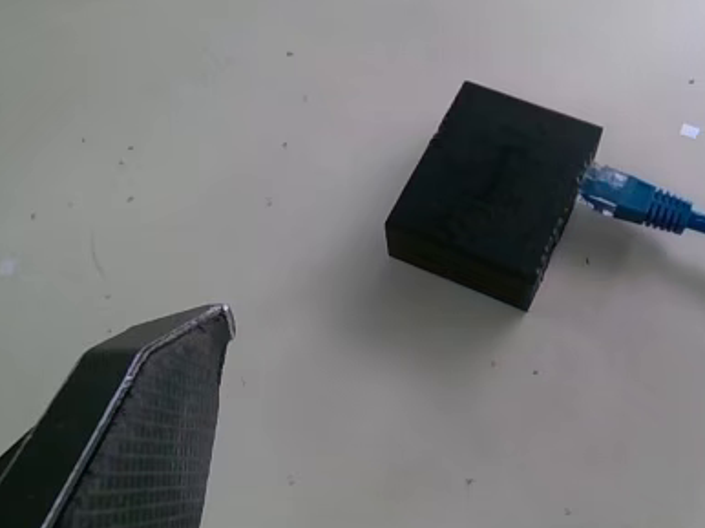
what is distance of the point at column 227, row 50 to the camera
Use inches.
10.3 inches.

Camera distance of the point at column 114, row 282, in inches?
8.7 inches.

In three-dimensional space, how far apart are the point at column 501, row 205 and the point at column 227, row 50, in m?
0.122 metres.

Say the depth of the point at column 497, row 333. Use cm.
20.0 centimetres.

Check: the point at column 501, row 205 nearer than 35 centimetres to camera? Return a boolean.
True

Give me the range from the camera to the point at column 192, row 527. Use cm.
8.5 centimetres.

